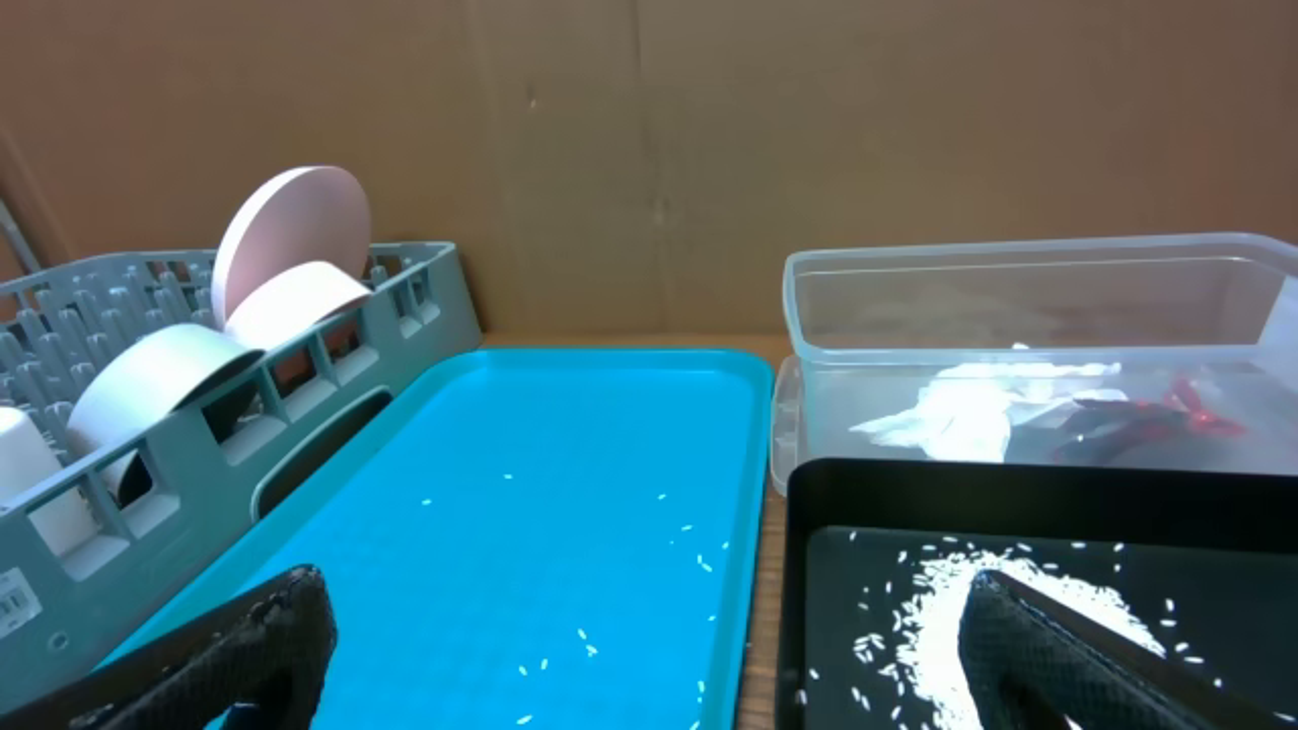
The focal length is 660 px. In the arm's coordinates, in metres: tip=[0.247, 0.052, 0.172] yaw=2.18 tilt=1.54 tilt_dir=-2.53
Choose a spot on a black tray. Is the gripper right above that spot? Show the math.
Black tray: pixel (1201, 526)
Going straight down, the gripper lands: below the picture
Gap right in the picture ≈ 0.259 m
Gap up in the picture ≈ 0.184 m
Picture right, in the arm's axes = (cos(yaw), sin(yaw)) = (cos(2.18), sin(2.18)) = (-0.572, 0.820)
Picture up, in the arm's axes = (-sin(yaw), cos(yaw)) = (-0.820, -0.572)
Move = gap right × picture right + gap up × picture up = 0.259 × (-0.572, 0.820) + 0.184 × (-0.820, -0.572) = (-0.299, 0.107) m
Goal = tip + move = (0.247, 0.052) + (-0.299, 0.107) = (-0.052, 0.159) m
Length of the move = √((-0.299)² + 0.107²) = 0.318 m
Lined up (within 0.02 m)? 0.318 ≥ 0.02, so no
